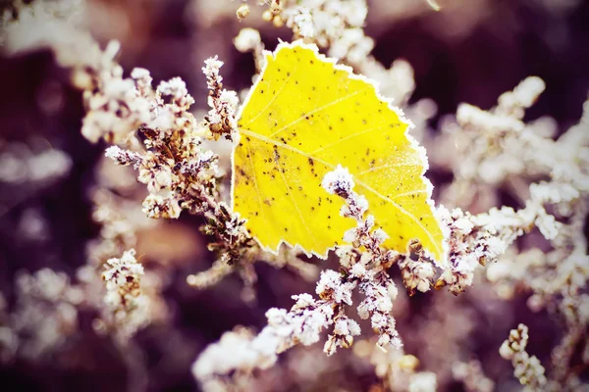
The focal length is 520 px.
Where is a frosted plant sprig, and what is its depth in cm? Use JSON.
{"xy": [326, 303], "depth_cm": 8.4}
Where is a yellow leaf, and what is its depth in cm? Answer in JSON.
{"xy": [314, 144], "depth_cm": 9.0}
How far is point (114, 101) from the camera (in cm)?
7.7
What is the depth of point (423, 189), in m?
0.083
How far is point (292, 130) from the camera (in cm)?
9.1
